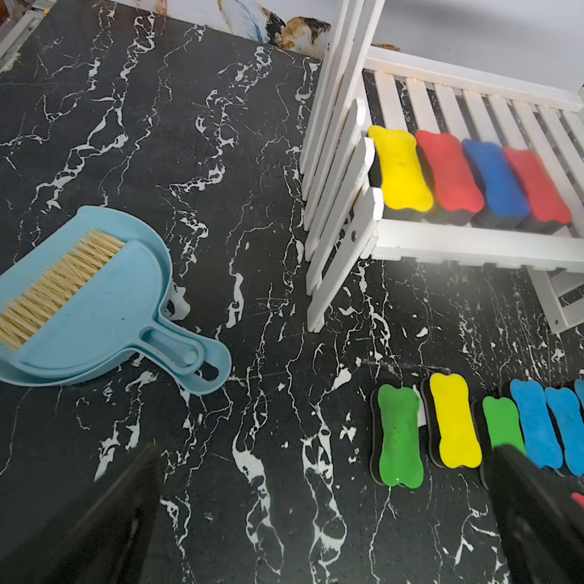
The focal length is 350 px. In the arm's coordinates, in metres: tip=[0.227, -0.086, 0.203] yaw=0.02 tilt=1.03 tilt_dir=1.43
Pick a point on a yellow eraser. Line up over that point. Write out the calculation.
Yellow eraser: pixel (405, 188)
Where the gripper would land: (259, 480)
Error right in the picture ~ 0.065 m
Error up in the picture ~ 0.151 m
Picture right, in the arm's axes = (cos(yaw), sin(yaw)) = (cos(0.02), sin(0.02)) = (1.000, 0.020)
Picture up, in the arm's axes = (-sin(yaw), cos(yaw)) = (-0.020, 1.000)
Move = error right * picture right + error up * picture up = 0.065 * (1.000, 0.020) + 0.151 * (-0.020, 1.000) = (0.062, 0.152) m
Goal = tip + move = (0.227, -0.086) + (0.062, 0.152) = (0.289, 0.066) m
Length of the move = sqrt(0.062**2 + 0.152**2) = 0.164 m
Lined up already (within 0.02 m)? 0.164 >= 0.02, so no
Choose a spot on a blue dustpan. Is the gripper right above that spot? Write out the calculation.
Blue dustpan: pixel (109, 323)
Where the gripper would land: (259, 480)
Error right in the picture ~ -0.125 m
Error up in the picture ~ 0.099 m
Picture right, in the arm's axes = (cos(yaw), sin(yaw)) = (cos(0.02), sin(0.02)) = (1.000, 0.020)
Picture up, in the arm's axes = (-sin(yaw), cos(yaw)) = (-0.020, 1.000)
Move = error right * picture right + error up * picture up = -0.125 * (1.000, 0.020) + 0.099 * (-0.020, 1.000) = (-0.127, 0.097) m
Goal = tip + move = (0.227, -0.086) + (-0.127, 0.097) = (0.100, 0.011) m
Length of the move = sqrt((-0.127)**2 + 0.097**2) = 0.160 m
Lined up (within 0.02 m)? 0.160 >= 0.02, so no
